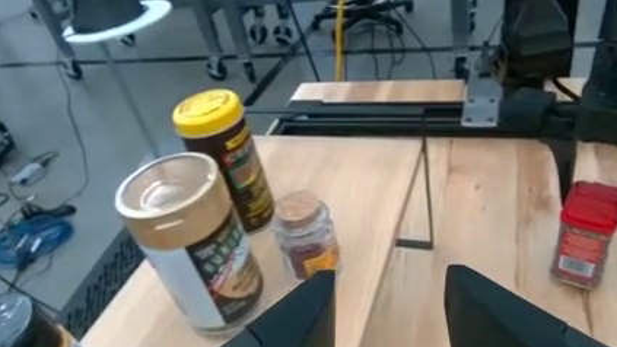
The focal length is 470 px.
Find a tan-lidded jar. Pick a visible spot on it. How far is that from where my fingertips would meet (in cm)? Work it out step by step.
Where the fingertips would meet: at (396, 291), depth: about 11.0 cm
Tan-lidded jar: at (178, 213), depth: about 24.3 cm
Forward = object depth - fingertip depth = 24.3 - 11.0 = 13.3 cm
Right of the fingertips: about -10.0 cm
Down from the fingertips: about -1.7 cm
Total distance = sqrt(forward^2 + right^2 + down^2) = sqrt(13.3^2 + (-10.0)^2 + (-1.7)^2) = 16.7 cm
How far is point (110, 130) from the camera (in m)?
2.473
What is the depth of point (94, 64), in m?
3.243
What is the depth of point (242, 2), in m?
2.463
